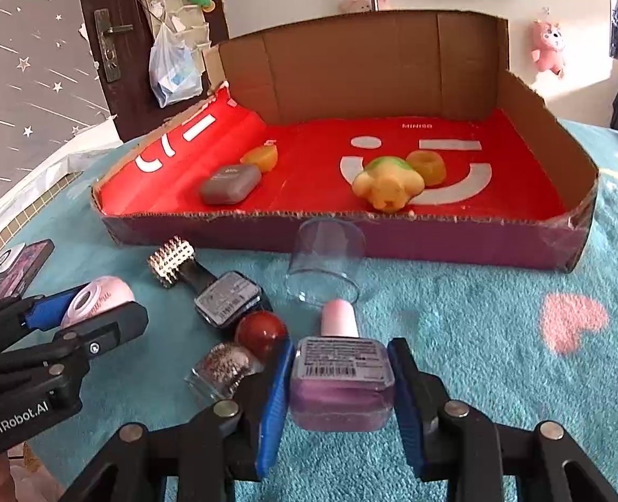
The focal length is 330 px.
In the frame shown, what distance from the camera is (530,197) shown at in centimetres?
19.4

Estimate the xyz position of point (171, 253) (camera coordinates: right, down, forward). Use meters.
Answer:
(-0.095, 0.001, 0.210)

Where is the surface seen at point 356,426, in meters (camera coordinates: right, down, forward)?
(0.015, 0.060, 0.100)

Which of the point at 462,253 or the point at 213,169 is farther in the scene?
the point at 213,169

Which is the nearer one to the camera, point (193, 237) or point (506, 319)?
point (506, 319)

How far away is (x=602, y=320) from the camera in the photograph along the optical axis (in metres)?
0.12

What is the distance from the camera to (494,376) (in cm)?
12.5

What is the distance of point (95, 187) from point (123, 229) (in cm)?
4.8

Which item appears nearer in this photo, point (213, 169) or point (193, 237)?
point (193, 237)

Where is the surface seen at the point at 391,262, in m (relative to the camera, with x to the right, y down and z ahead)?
(0.050, 0.007, 0.194)

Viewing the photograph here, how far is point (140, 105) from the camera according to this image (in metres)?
0.92

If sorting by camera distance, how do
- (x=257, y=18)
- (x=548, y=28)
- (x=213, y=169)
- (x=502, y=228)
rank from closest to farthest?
(x=502, y=228) → (x=213, y=169) → (x=548, y=28) → (x=257, y=18)

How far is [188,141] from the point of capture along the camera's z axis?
0.35 metres

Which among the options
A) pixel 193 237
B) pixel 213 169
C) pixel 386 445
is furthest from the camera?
pixel 213 169

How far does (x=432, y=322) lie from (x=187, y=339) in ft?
0.45

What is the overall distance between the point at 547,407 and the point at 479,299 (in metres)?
0.07

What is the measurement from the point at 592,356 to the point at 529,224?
0.08 m

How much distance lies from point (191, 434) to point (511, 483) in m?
0.12

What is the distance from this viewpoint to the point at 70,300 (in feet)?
0.53

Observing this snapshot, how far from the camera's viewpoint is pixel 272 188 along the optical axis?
28.2 cm

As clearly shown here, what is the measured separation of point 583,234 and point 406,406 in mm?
136

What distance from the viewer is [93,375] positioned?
16.6 cm

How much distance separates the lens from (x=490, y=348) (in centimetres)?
13.6
